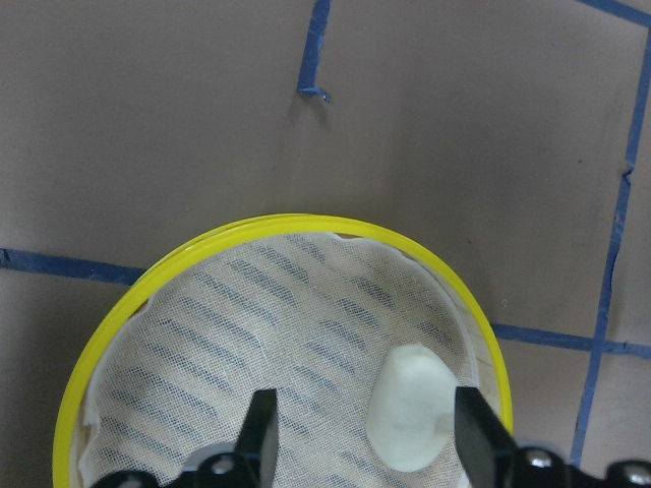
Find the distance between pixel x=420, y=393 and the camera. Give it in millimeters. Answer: 265 mm
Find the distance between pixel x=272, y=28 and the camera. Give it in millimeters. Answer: 271 mm
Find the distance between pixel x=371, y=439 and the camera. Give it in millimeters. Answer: 267 mm
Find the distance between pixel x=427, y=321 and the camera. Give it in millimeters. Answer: 274 mm
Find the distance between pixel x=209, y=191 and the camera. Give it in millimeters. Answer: 265 mm
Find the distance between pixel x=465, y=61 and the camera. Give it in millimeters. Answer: 304 mm
